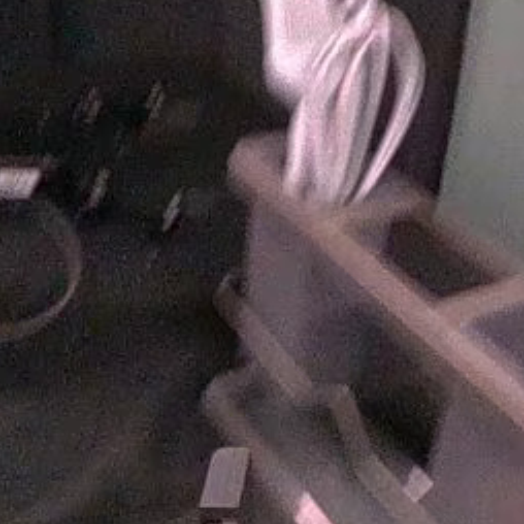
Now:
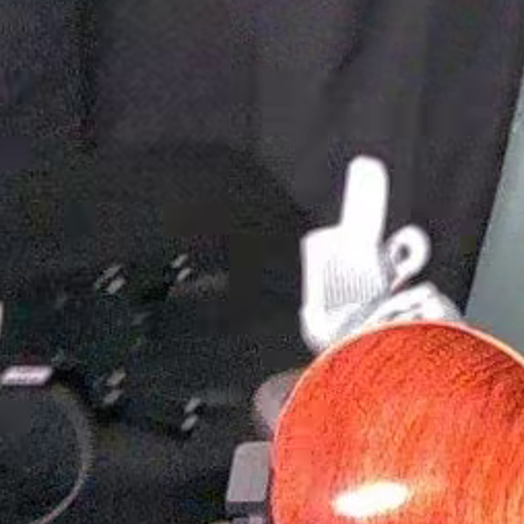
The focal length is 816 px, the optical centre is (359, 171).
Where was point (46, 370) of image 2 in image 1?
[35, 173]
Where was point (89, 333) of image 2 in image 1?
[75, 139]
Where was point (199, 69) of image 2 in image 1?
out of view
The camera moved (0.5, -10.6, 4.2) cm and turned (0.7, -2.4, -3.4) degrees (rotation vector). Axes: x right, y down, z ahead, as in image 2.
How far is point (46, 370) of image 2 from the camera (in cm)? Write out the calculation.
In image 1: (35, 173)
Lens distortion: small
Corrected for the turn = (35, 173) rotated by (-0.7, 2.4, 3.4) degrees = (74, 165)
Shift in y = 165 - 370 = -205 px
Pixels from centre = 165 - 171 = -6 px
Depth = (focal length * move down - pixels from centre * move ahead) / shift = (816 * (-10.6) - (-6) * 4.2) / (-205) = (-8649.6 - (-25.2)) / (-205) = -8624.4 / (-205) = 42.1 cm
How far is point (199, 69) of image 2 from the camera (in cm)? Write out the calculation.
In image 1: out of view, so can't triangulate
Depth ≈ 88.9 cm
